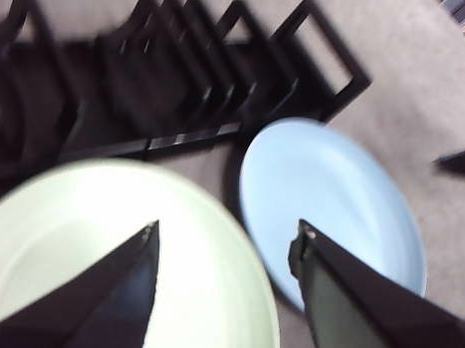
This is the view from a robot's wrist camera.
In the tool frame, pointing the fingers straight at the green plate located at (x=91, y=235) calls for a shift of 9.3 centimetres left and 9.6 centimetres down.
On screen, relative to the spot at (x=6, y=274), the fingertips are higher.
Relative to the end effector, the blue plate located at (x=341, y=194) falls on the right.
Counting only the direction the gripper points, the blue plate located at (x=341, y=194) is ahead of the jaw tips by 29.6 centimetres.
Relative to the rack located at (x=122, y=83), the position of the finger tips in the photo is lower.
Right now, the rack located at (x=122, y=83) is 26.6 centimetres from the gripper tips.
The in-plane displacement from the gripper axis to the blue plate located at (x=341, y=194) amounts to 11.4 centimetres right and 13.5 centimetres down.
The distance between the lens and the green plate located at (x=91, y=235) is 31.3 centimetres.
